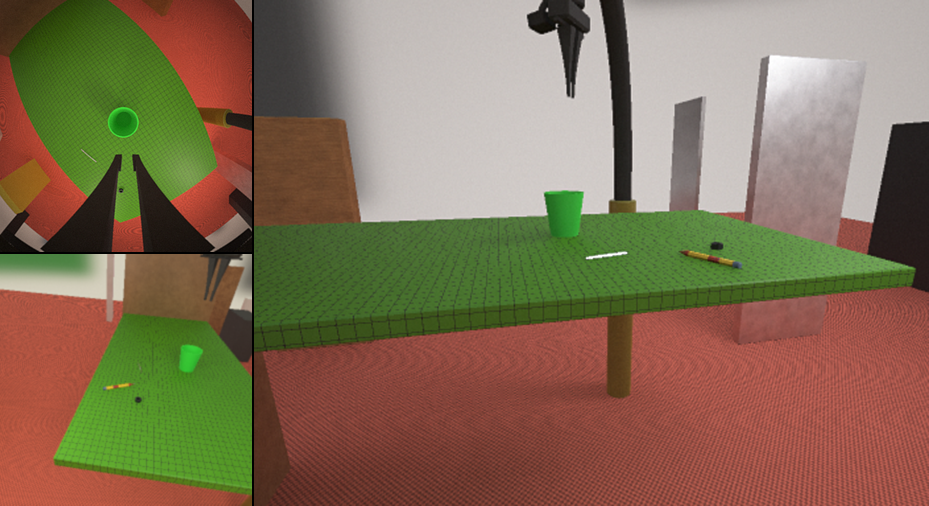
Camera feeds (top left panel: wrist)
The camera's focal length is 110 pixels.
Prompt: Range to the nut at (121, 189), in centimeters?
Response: The nut at (121, 189) sits about 43.0 centimeters away.

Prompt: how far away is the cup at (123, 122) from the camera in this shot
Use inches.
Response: Depth: 15.3 inches.

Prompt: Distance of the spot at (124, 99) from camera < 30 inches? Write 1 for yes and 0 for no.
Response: 1

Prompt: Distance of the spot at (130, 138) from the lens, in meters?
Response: Maybe 0.403 meters.

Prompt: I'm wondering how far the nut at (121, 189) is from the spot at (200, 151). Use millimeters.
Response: Close to 382 millimeters.

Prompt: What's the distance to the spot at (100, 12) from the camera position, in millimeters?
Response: It's about 313 millimeters away.

